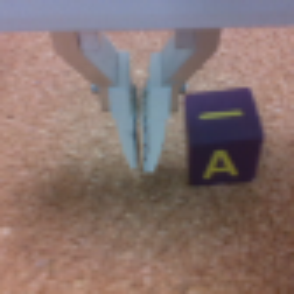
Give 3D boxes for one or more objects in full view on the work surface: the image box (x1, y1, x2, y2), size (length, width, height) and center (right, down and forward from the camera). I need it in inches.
1. purple cube: [186, 88, 262, 186], [1.4, 1.3, 1.4], [1.5, -0.2, 7.5] in

